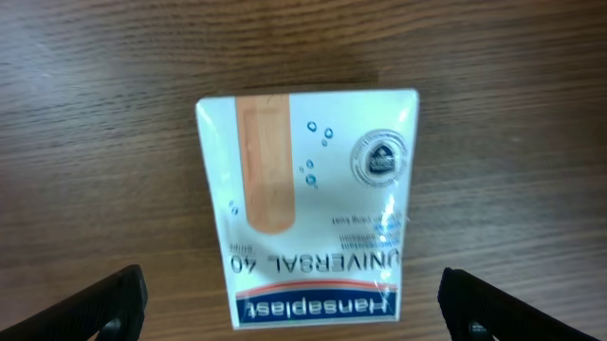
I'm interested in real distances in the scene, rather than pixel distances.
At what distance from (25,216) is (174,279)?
8.4cm

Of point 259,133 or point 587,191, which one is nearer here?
point 259,133

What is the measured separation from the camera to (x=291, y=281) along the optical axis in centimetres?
13.0

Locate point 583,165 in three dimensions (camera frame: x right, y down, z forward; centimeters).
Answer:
(14.9, -0.2, 16.0)

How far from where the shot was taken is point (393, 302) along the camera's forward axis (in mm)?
135

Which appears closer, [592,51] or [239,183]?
[239,183]

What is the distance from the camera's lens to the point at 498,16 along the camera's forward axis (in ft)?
0.45

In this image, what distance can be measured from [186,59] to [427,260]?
0.544 ft

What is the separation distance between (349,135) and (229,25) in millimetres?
75

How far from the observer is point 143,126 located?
148 millimetres

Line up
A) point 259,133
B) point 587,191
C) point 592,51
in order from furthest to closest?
point 587,191
point 592,51
point 259,133

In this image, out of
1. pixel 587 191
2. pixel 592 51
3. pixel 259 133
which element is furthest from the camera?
pixel 587 191

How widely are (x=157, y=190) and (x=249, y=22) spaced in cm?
9.5

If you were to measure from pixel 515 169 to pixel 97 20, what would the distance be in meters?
0.21

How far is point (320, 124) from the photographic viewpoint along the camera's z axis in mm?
111

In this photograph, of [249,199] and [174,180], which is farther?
[174,180]

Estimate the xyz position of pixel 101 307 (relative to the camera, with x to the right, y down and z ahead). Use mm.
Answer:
(-47, 33, 72)

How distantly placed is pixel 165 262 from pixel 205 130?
0.10 metres

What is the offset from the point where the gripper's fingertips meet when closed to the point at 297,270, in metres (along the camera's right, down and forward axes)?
(-0.001, 0.007, 0.034)

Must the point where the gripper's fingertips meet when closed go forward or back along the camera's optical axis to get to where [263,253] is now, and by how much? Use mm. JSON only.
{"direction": "forward", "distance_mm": 32}

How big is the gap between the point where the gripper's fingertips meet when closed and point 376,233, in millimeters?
43

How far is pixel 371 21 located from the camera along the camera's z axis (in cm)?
13.7

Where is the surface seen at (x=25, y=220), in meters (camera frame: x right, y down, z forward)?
(-0.146, 0.027, 0.161)

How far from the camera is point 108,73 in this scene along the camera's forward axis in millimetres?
141

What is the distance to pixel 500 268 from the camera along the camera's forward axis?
0.18 metres

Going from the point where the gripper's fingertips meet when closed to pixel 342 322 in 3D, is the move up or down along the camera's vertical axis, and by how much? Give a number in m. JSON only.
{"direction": "down", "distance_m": 0.034}

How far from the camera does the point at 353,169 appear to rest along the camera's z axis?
11.5 centimetres
